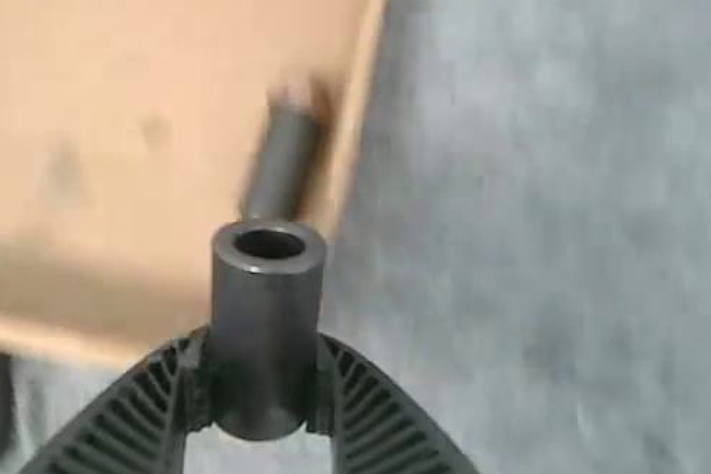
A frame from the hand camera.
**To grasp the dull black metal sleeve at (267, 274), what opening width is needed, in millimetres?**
19 millimetres.

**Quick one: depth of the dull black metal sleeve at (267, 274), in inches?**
4.0 inches.

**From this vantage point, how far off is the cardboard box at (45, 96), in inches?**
9.0 inches.

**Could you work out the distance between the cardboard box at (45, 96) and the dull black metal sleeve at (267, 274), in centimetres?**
16.2 centimetres.

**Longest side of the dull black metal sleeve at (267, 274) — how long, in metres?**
0.039 metres.

